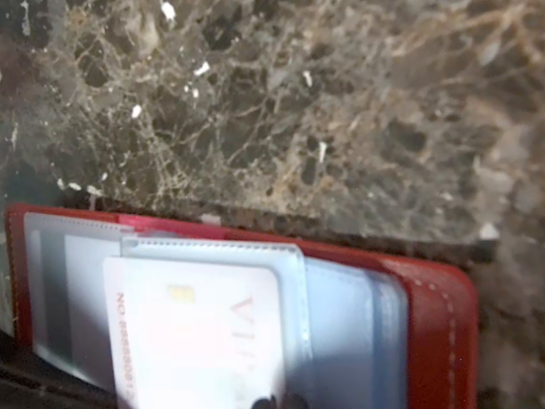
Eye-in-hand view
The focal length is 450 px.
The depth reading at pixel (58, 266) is fifteen centimetres.
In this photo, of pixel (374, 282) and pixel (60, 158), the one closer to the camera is pixel (374, 282).
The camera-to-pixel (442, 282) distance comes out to eight centimetres.
